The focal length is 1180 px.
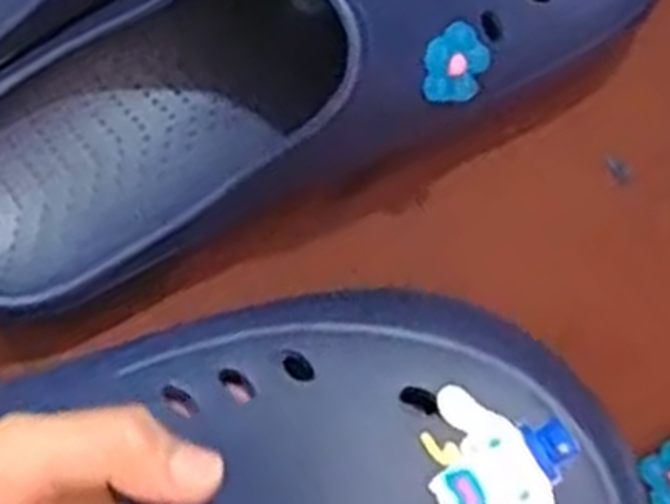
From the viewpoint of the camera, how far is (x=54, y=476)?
303 millimetres

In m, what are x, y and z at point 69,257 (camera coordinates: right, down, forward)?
(-0.090, 0.002, 0.400)

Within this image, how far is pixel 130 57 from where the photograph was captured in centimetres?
42.3

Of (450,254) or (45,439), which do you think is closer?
(45,439)

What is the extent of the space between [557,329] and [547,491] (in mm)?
108

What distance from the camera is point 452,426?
1.187 ft

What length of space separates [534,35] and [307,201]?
100 mm

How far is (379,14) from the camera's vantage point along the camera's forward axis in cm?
37.1

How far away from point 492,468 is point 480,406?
1.8 centimetres

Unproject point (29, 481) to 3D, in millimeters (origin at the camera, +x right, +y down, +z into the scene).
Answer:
(-77, 57, 303)

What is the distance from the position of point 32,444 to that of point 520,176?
222mm

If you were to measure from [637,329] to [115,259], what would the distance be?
0.644 feet

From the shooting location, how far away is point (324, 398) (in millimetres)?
365

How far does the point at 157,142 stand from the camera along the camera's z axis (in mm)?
412

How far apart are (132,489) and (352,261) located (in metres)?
0.157

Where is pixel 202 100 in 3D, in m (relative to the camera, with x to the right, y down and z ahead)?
(-0.047, -0.054, 0.419)

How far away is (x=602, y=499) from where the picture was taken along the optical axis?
364 millimetres

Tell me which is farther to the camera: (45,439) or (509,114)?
(509,114)

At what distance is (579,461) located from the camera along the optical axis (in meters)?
0.361

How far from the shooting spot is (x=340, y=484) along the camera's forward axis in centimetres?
35.4
